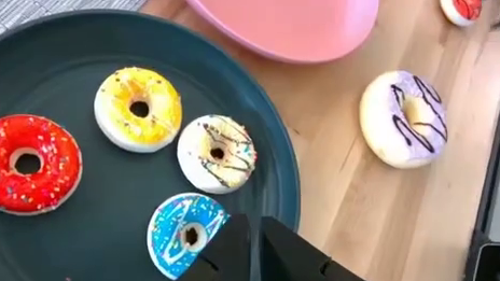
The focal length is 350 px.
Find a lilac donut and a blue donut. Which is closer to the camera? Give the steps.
Lilac donut: at (407, 117), depth ≈ 28.0 cm
Blue donut: at (188, 234), depth ≈ 20.0 cm
Compare the depths: 20.0 < 28.0
Answer: blue donut
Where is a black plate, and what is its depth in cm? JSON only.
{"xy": [7, 263], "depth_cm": 17.1}
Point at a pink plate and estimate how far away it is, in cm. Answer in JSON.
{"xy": [288, 11], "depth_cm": 27.7}
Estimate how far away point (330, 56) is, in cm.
25.7
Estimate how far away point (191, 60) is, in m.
0.221
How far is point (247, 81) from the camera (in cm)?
22.6
